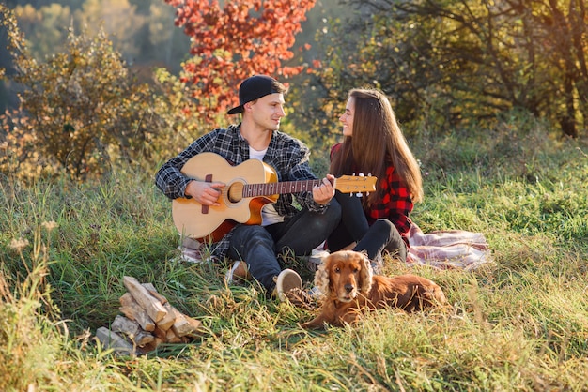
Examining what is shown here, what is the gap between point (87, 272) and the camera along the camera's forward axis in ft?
13.4

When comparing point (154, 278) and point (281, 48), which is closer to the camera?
point (154, 278)

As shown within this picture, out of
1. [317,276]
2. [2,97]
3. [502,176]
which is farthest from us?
[2,97]

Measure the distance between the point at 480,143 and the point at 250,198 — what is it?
167 inches

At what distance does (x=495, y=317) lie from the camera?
139 inches

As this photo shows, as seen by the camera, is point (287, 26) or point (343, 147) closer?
point (343, 147)

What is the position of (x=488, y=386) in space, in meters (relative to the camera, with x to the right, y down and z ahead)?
(0.73, 0.72, 2.70)

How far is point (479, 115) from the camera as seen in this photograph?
29.8 ft

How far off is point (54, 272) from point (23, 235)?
0.44 meters

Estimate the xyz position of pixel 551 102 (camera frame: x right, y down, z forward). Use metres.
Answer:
(3.23, -1.17, 8.99)

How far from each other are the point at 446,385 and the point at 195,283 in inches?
65.8

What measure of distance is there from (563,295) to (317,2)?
57.6 feet

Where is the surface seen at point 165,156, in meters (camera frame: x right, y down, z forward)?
(-1.41, -0.44, 7.91)

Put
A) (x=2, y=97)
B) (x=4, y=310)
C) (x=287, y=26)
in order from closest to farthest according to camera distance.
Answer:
1. (x=4, y=310)
2. (x=287, y=26)
3. (x=2, y=97)

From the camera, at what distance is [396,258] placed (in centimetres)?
431

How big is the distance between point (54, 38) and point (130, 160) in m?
16.2

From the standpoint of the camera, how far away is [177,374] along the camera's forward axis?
9.96ft

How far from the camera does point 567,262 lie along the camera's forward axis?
14.1 ft

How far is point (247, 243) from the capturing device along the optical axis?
418cm

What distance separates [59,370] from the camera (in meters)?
2.82

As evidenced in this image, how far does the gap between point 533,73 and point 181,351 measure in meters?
6.88

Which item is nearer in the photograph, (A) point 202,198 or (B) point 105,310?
(B) point 105,310

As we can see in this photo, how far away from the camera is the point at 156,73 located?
938 centimetres
